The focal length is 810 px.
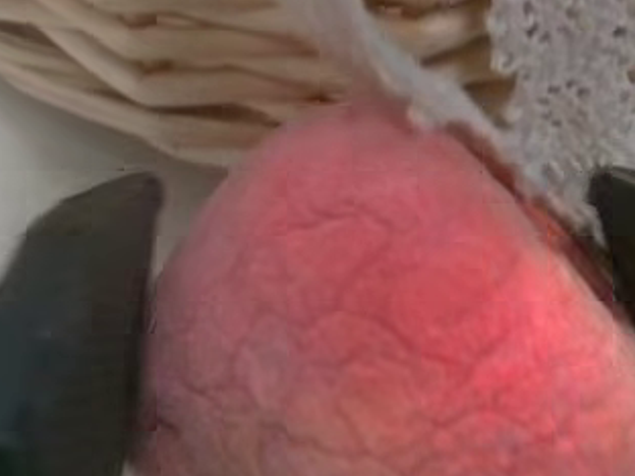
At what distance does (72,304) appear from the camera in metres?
0.070

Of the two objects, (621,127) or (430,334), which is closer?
(430,334)

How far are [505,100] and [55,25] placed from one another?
0.070 metres

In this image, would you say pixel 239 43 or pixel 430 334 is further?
pixel 239 43

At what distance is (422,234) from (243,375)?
0.020 meters

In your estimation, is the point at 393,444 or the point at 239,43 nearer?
the point at 393,444

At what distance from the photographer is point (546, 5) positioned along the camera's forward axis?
0.292 feet

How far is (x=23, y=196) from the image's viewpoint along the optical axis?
149 millimetres

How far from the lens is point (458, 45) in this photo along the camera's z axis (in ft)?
0.320

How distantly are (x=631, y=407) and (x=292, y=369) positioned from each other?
30mm

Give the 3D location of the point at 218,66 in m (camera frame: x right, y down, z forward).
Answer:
(-0.014, -0.025, 0.112)

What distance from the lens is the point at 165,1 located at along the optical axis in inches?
4.13

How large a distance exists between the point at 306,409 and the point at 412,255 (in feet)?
0.053

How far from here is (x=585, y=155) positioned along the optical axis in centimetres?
9.9

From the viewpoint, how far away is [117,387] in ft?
0.246

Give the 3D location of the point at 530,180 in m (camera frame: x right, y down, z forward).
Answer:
(0.023, -0.006, 0.086)

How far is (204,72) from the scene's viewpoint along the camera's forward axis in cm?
11.4

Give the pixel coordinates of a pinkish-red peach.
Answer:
(389,385)
